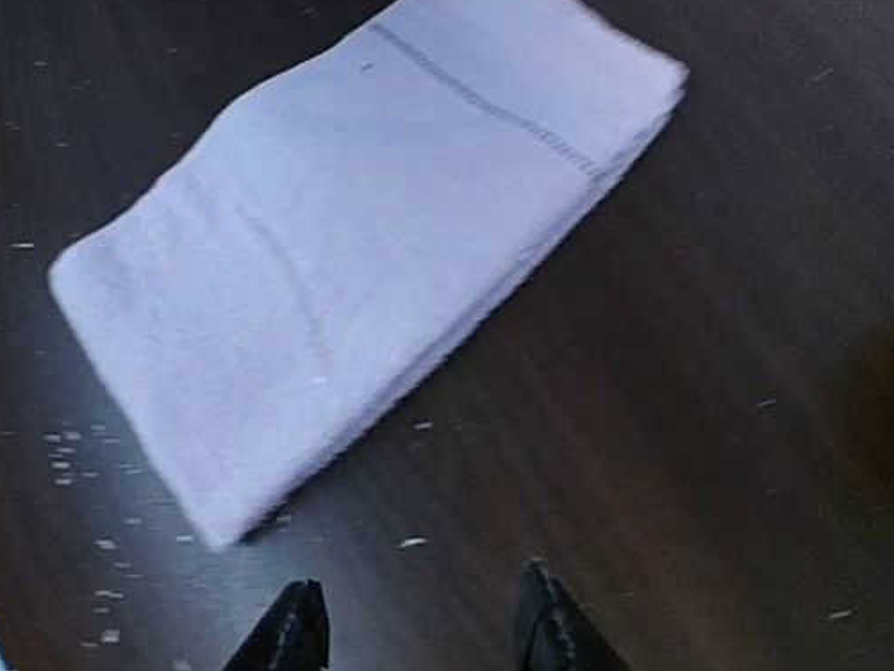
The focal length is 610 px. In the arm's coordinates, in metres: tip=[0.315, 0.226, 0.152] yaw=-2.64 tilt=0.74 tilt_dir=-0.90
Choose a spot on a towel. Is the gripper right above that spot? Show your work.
Towel: pixel (366, 200)
Going straight down, the gripper lands at: (477, 530)
Offset right in the picture ≈ -0.045 m
Offset up in the picture ≈ 0.145 m
Picture right, in the arm's axes = (cos(yaw), sin(yaw)) = (cos(-2.64), sin(-2.64)) = (-0.877, -0.481)
Picture up, in the arm's axes = (-sin(yaw), cos(yaw)) = (0.481, -0.877)
Move = offset right × picture right + offset up × picture up = -0.045 × (-0.877, -0.481) + 0.145 × (0.481, -0.877) = (0.109, -0.106) m
Goal = tip + move = (0.315, 0.226) + (0.109, -0.106) = (0.424, 0.120) m
Length of the move = √(0.109² + (-0.106)²) = 0.152 m
Lined up (within 0.02 m)? 0.152 ≥ 0.02, so no
